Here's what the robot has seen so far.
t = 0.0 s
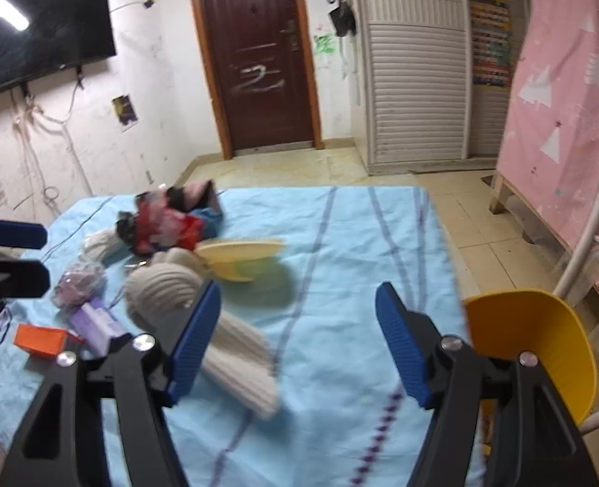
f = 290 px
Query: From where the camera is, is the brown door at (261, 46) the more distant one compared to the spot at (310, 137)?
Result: No
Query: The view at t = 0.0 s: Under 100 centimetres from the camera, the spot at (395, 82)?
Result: No
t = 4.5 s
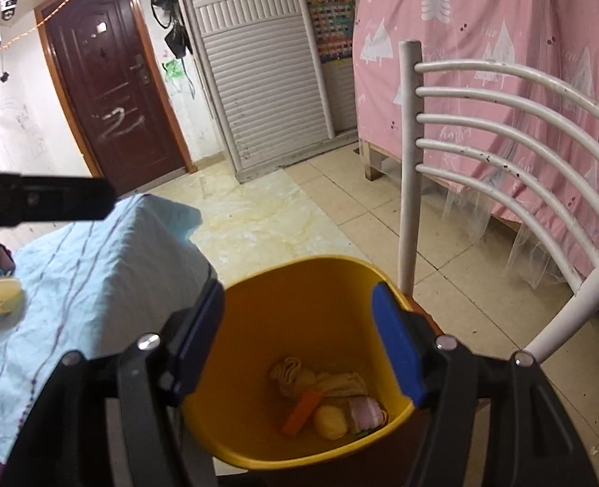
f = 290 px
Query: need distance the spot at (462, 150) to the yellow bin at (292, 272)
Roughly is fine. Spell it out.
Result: Twenty-five centimetres
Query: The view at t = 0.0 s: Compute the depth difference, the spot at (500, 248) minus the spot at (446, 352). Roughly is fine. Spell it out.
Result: One hundred thirteen centimetres
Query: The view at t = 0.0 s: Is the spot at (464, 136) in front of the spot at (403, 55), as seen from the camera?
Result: No
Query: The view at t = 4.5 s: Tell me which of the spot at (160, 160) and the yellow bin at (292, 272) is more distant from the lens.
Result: The spot at (160, 160)
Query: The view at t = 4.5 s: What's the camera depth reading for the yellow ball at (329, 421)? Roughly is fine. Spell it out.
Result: Thirty-five centimetres
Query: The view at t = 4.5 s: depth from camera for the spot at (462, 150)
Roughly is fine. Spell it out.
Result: Twenty-nine centimetres
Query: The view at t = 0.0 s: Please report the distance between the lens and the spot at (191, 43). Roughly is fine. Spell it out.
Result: One hundred eighty centimetres
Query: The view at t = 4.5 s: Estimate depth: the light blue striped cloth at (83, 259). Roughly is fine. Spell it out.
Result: Twenty-one centimetres
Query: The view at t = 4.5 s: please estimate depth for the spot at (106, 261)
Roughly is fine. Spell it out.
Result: Twenty-one centimetres
